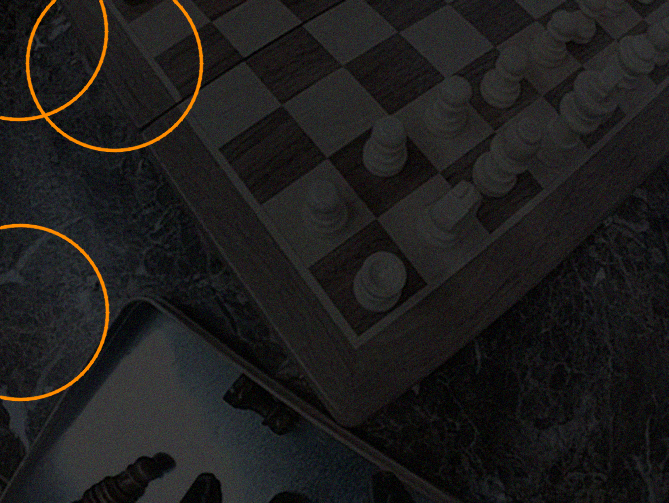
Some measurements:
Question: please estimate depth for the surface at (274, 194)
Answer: about 17.7 centimeters

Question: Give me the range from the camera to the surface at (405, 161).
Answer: about 17.5 centimeters

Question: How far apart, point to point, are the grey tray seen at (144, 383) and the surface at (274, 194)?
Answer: about 9.5 centimeters

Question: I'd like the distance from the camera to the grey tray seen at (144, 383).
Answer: about 18.5 centimeters

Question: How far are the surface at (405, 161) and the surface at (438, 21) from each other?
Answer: about 7.4 centimeters

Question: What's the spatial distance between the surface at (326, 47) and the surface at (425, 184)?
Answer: about 7.2 centimeters

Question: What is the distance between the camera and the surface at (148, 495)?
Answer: about 17.4 centimeters

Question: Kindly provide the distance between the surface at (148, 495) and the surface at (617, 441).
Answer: about 20.2 centimeters

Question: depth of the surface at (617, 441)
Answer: about 17.8 centimeters

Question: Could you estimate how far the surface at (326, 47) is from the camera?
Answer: about 19.2 centimeters

